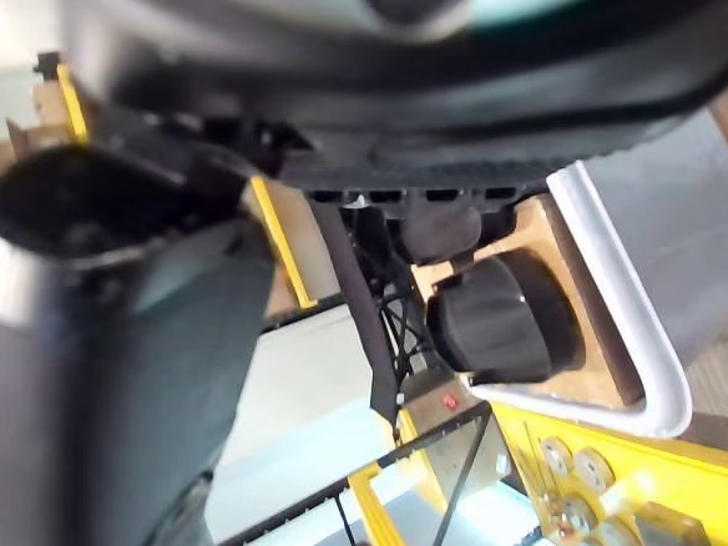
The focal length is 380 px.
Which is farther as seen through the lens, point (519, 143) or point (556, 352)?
point (556, 352)

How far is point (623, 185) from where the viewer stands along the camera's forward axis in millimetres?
306

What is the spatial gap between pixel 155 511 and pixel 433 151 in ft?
0.255

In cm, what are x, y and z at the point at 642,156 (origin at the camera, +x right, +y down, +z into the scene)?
(24.7, -10.3, 32.7)

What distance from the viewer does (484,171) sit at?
7.0cm

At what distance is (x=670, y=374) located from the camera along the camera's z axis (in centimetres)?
28.5

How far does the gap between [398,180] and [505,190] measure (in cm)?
3.0

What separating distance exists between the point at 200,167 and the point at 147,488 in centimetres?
5.2

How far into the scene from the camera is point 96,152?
5.3 cm

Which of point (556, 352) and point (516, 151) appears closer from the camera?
point (516, 151)

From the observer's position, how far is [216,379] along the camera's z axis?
6.8 cm

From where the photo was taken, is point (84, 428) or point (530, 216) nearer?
point (84, 428)

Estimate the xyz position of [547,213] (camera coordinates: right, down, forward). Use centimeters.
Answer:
(15.9, -5.0, 32.0)

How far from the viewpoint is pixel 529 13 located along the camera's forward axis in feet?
0.141

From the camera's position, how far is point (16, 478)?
4.8 centimetres

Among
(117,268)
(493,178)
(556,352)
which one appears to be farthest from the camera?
(556,352)

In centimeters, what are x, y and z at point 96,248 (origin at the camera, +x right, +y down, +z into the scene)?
(-3.0, -0.3, 4.4)

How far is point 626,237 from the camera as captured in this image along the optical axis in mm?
292

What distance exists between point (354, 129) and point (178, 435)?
2.27 inches

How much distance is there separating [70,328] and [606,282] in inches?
13.47

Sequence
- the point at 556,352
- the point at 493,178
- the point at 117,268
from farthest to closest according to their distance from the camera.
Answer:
the point at 556,352
the point at 493,178
the point at 117,268

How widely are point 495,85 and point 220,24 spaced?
34mm

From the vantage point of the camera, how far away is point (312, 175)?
0.070 metres
